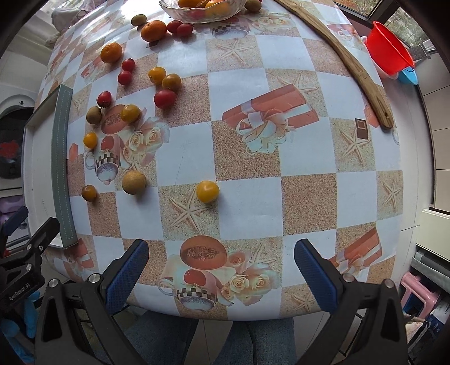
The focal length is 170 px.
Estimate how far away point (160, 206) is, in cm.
18.9
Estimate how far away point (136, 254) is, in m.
0.091
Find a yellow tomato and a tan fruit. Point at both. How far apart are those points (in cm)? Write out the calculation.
Yellow tomato: at (208, 190), depth ≈ 16.6 cm
Tan fruit: at (133, 181), depth ≈ 16.6 cm
Difference across the image ≈ 8.1 cm
Depth difference = 16.6 - 16.6 = 0.0 cm
Total distance = sqrt(difference across the image^2 + depth difference^2) = sqrt(8.1^2 + 0.0^2) = 8.1 cm
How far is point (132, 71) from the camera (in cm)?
17.9
